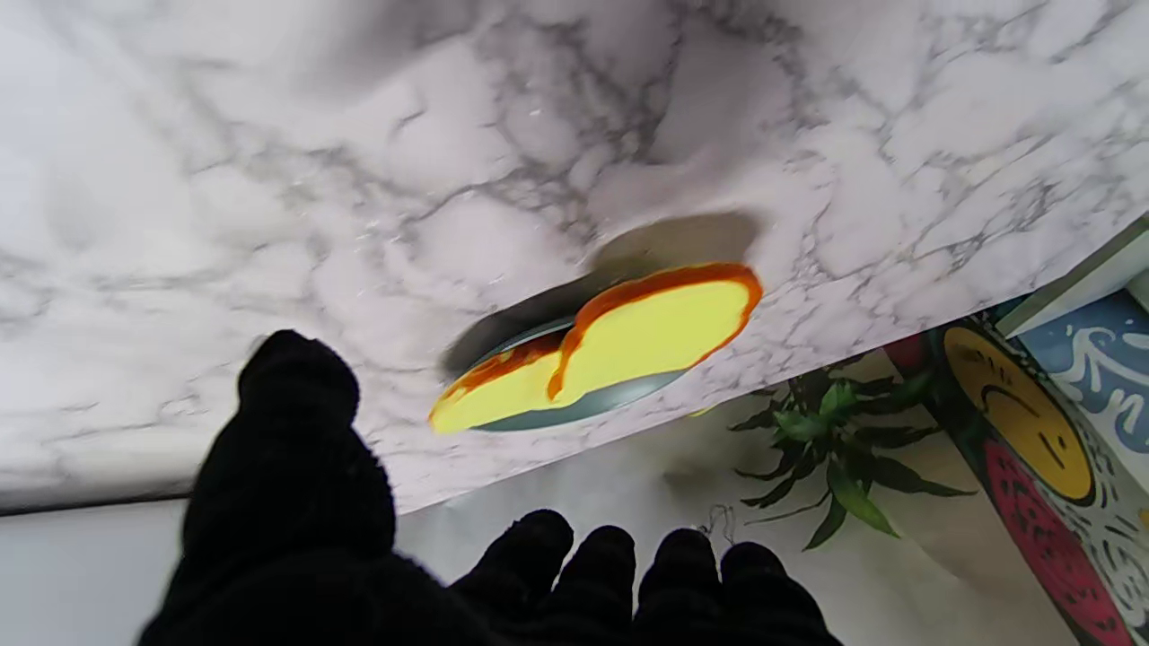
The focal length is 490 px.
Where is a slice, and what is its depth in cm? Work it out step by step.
Pixel: (656, 324)
Edges: (561, 353), (761, 294)
Span in the image = sqrt((761 - 561)^2 + (353 - 294)^2) = 209 px
True span: about 10.4 cm
Distance from the camera = focal length * true span / span in the image = 490 * 10.4 / 209 = 24.4 cm
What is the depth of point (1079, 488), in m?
0.637
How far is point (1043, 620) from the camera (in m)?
0.600
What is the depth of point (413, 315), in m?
0.240
